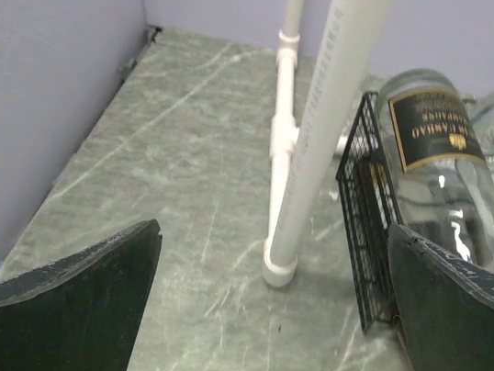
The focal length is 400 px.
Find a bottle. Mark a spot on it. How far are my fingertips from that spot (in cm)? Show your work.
Where the fingertips would meet: pixel (272, 232), depth ≈ 14.9 cm
Bottle: pixel (437, 166), depth ≈ 30.7 cm
Ahead = object depth - fingertip depth = 30.7 - 14.9 = 15.8 cm
Right of the fingertips ≈ 12.1 cm
Down from the fingertips ≈ -3.2 cm
Distance = sqrt(ahead^2 + right^2 + down^2) = sqrt(15.8^2 + 12.1^2 + (-3.2)^2) = 20.2 cm
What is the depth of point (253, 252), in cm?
44.3
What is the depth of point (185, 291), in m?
0.408
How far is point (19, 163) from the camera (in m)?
0.426
